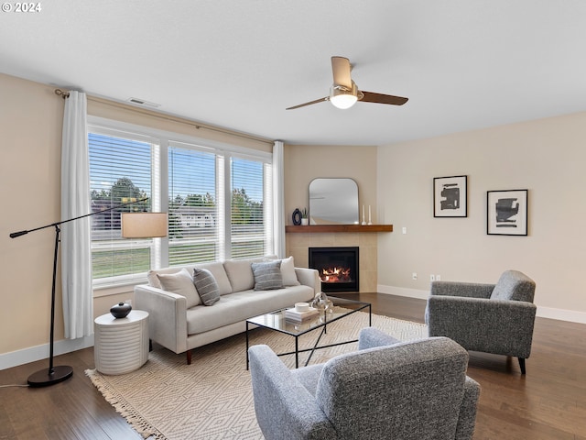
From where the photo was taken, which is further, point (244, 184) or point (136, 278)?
point (244, 184)

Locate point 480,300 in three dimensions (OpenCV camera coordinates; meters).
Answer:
(1.62, 0.69, 2.81)

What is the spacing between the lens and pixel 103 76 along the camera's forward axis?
10.2 feet

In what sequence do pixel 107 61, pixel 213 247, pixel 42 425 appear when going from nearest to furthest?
pixel 42 425, pixel 107 61, pixel 213 247

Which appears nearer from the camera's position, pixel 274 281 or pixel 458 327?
pixel 458 327

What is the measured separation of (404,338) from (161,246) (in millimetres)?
3178

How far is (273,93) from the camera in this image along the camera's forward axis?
11.6ft

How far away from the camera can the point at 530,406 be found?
233 centimetres

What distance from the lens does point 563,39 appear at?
2.49 m

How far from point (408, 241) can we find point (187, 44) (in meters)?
4.65

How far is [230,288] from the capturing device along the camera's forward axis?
4.09 m

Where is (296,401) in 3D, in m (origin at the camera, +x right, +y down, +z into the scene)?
(0.01, 0.74, 1.31)

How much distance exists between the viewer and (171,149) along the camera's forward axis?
173 inches

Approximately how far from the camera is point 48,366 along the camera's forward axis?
3051 mm

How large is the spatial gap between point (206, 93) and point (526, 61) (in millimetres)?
3074

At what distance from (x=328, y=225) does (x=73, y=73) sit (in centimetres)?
413

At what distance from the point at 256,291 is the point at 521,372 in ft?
9.33

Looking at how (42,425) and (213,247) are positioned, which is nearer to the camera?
(42,425)

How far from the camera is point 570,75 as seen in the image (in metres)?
3.11

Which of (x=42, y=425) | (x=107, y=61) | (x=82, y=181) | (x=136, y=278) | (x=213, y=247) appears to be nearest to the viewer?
(x=42, y=425)

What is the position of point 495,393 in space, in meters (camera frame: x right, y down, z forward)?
(1.56, 1.34, 2.50)

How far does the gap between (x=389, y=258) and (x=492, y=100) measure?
10.1 ft

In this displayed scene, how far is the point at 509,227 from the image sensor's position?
15.5ft
